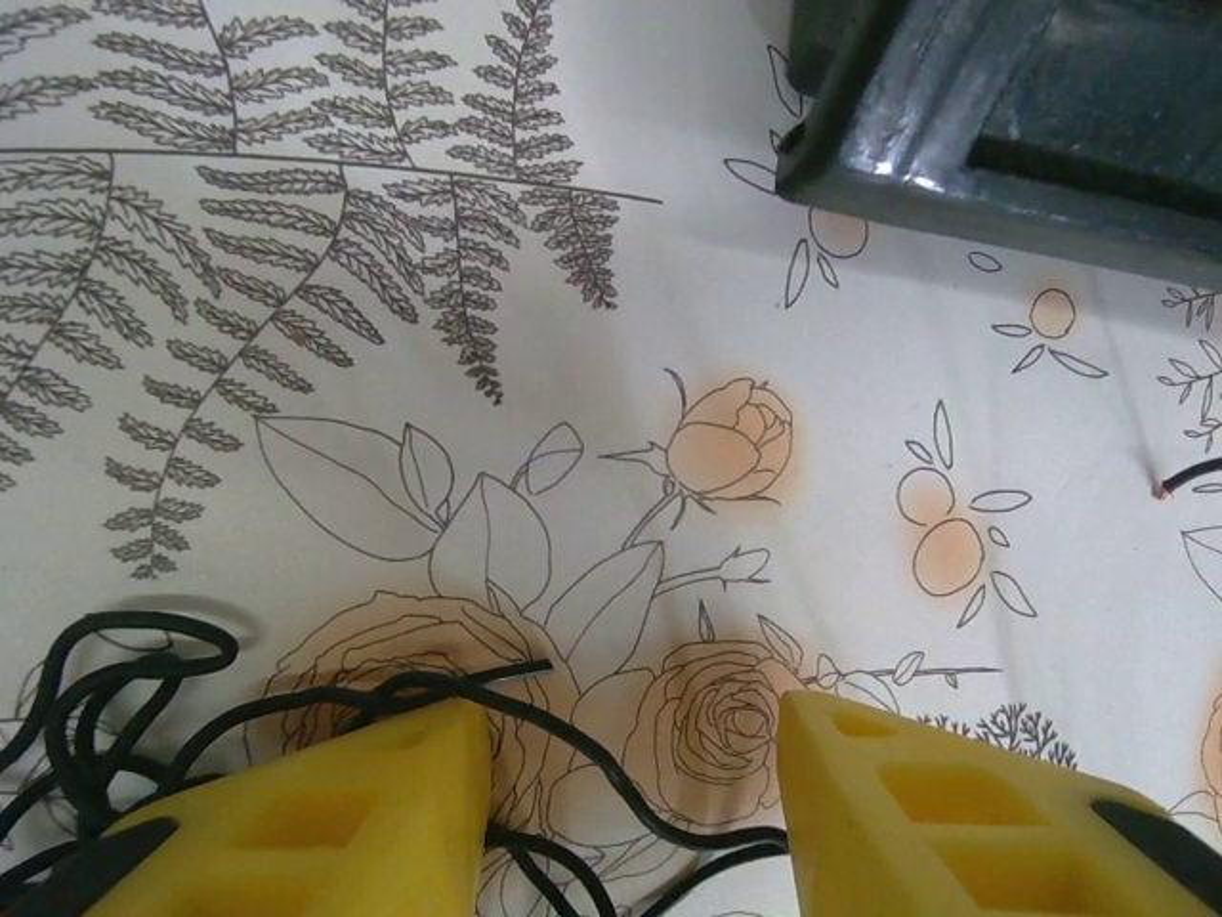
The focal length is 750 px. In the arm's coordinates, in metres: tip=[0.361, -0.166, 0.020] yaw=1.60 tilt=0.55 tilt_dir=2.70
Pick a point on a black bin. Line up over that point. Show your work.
Black bin: pixel (1012, 115)
Spot straight below the gripper: (620, 718)
Gap right in the image ≈ 0.029 m
Gap up in the image ≈ 0.066 m
Image right, in the arm's axes = (cos(yaw), sin(yaw)) = (cos(1.60), sin(1.60)) = (-0.029, 1.000)
Image up, in the arm's axes = (-sin(yaw), cos(yaw)) = (-1.000, -0.029)
Move = gap right × image right + gap up × image up = 0.029 × (-0.029, 1.000) + 0.066 × (-1.000, -0.029) = (-0.067, 0.027) m
Target = tip + move = (0.361, -0.166) + (-0.067, 0.027) = (0.294, -0.139) m
Distance to move = √((-0.067)² + 0.027²) = 0.072 m
Lined up to begin with (within 0.02 m)? 0.072 ≥ 0.02, so no
